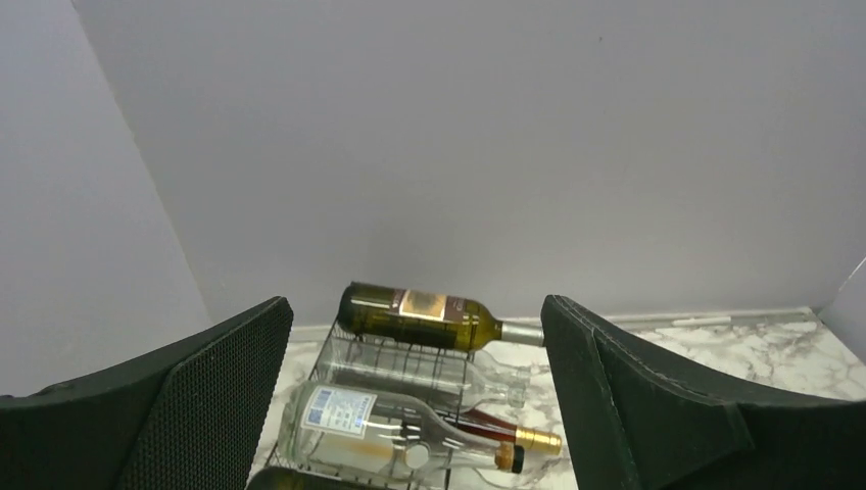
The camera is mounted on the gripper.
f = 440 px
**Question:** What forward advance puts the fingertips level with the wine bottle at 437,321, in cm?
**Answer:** 22.5 cm

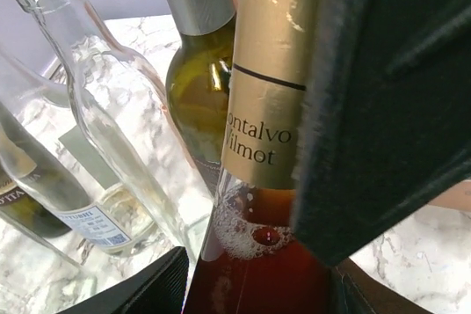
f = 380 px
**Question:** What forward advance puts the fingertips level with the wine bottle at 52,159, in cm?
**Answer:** 12.8 cm

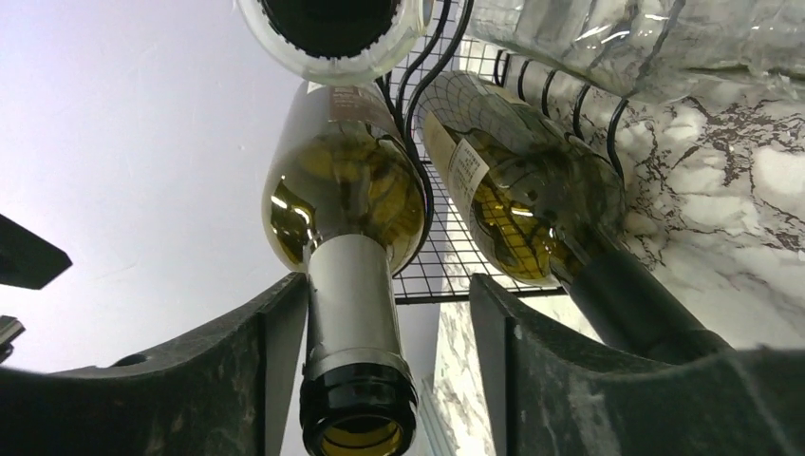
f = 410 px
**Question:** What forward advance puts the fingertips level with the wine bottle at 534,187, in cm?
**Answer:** 5.3 cm

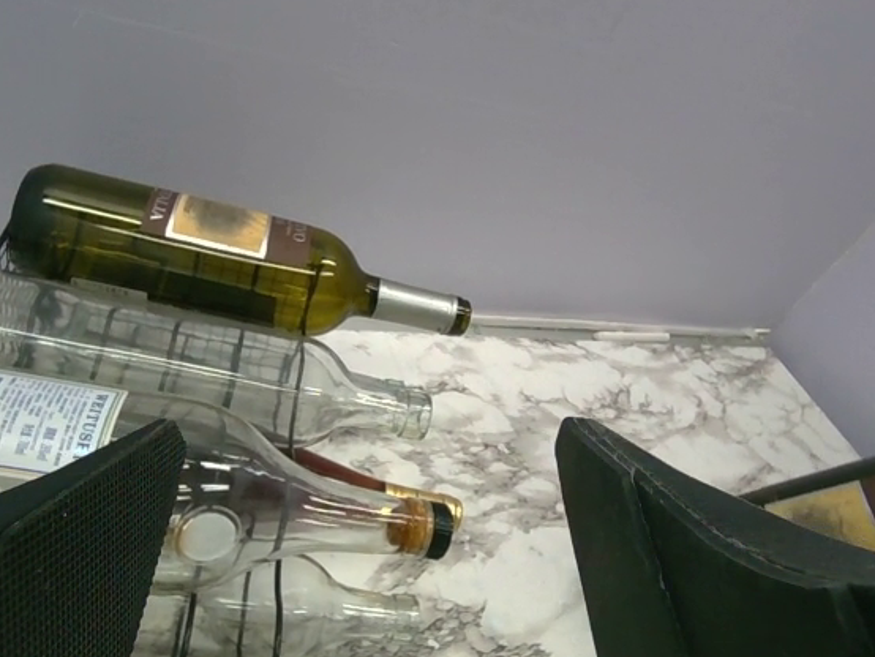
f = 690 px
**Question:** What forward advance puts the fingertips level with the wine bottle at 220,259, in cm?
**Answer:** 22.9 cm

